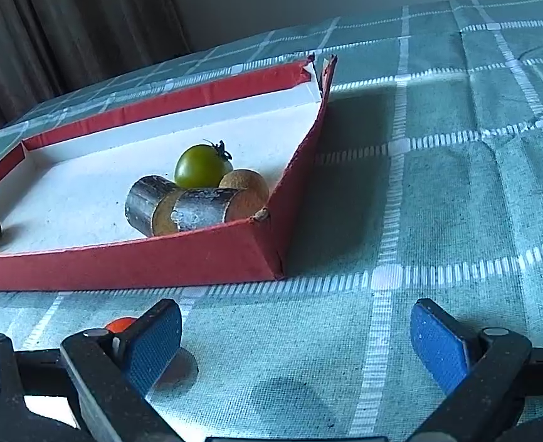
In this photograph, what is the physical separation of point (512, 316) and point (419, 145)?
138 millimetres

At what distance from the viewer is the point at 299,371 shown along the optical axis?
0.552 feet

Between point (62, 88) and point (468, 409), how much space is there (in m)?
1.206

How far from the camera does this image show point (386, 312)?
0.176 m

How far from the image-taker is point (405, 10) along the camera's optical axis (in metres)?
0.539

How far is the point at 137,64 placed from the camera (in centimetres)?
127.2

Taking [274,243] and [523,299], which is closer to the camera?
[523,299]

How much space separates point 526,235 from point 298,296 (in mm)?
101

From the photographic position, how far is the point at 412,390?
5.68 inches

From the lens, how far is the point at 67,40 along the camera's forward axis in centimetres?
102.8

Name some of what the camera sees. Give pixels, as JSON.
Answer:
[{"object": "cherry tomato", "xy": [120, 324]}]

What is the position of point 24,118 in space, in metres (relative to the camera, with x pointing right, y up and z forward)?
(-0.430, 0.171, 0.718)

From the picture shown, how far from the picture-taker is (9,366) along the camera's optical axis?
0.079m

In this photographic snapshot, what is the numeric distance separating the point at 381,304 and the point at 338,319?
0.018 m

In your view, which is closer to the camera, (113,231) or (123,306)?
(123,306)

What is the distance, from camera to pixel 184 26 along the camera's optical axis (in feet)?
4.469

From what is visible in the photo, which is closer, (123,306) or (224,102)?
(123,306)

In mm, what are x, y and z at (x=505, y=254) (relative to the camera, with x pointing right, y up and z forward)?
(96, -15, 176)
